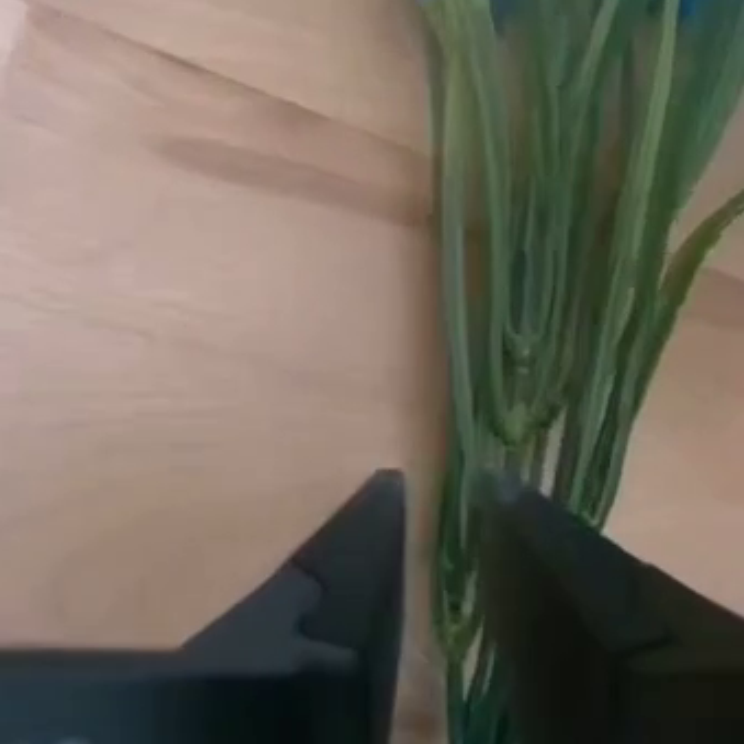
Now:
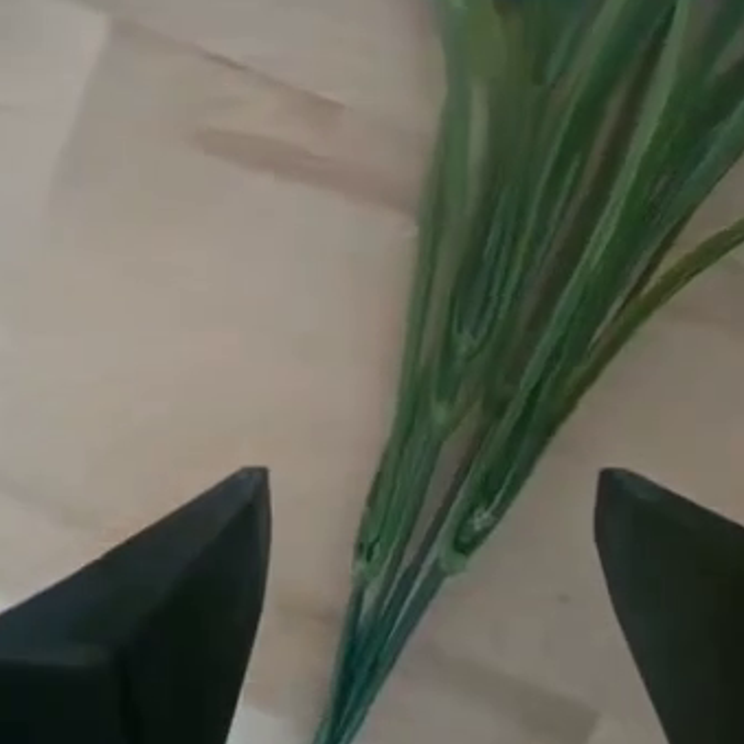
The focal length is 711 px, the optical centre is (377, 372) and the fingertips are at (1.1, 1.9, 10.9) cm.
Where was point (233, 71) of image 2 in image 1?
[194, 74]
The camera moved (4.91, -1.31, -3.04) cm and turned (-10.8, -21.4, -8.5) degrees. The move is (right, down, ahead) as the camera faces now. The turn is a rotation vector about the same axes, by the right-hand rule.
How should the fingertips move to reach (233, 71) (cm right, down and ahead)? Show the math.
Same point in image 1: (194, 74)
Lens distortion: small
Without the rotation = (194, 74) rotated by (10.8, 21.4, 8.5) degrees = (520, -100)
Shift in x = 520 - 233 = 287 px
Pixels from centre = 520 - 377 = 143 px
Depth = (focal length · move right - pixels from centre · move ahead) / shift = (711 · 4.91 - 143 · (-3.04)) / 287 = (3491.01 - (-434.72)) / 287 = 3925.73 / 287 = 13.7 cm
Right of the camera = (x - centre x) · depth / focal length = (233 - 377) · 13.7 / 711 = -2.8 cm
Down from the camera = (y - centre y) · depth / focal length = (71 - 372) · 13.7 / 711 = -5.8 cm
From the fingertips = (right, down, depth) - fingertips = (-2.8, -5.8, 13.7) - (1.1, 1.9, 10.9) = (-3.9, -7.7, 2.8) cm
Between the fingers? no
